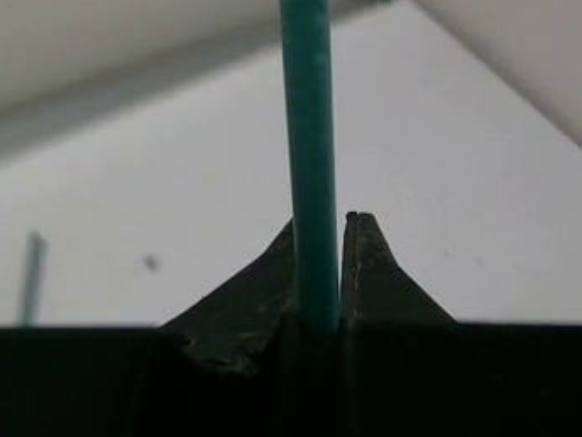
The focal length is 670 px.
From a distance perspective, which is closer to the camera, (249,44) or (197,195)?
(197,195)

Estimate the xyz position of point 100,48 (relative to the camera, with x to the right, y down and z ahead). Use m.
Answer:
(-0.174, -0.157, 0.618)

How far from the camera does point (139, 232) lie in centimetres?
57.2

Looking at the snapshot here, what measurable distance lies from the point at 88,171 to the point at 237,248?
14.4 cm

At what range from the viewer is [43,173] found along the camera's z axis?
0.579 metres

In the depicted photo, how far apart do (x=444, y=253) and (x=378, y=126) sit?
16.5 cm

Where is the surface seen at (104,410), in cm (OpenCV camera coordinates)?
(-0.9, 1.0, 3.6)

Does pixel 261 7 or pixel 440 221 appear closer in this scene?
pixel 440 221

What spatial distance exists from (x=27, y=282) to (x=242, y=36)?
364mm

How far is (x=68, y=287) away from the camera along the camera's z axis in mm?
530

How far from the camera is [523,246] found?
0.680 meters

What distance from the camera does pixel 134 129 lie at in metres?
0.631

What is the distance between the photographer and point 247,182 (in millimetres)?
631

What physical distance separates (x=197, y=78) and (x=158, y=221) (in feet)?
0.597

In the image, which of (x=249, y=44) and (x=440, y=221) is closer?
(x=440, y=221)

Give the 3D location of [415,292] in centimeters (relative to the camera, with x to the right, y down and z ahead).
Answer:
(1.8, 1.0, 9.6)

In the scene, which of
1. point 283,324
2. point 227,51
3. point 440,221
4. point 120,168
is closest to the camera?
point 283,324

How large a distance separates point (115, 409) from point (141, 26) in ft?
2.090

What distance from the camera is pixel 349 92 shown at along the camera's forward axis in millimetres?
741

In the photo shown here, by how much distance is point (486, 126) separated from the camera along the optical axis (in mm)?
775

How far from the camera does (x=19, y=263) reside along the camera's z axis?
0.530m

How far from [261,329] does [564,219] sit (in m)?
0.707

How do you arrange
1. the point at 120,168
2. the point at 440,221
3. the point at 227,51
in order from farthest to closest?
1. the point at 227,51
2. the point at 440,221
3. the point at 120,168
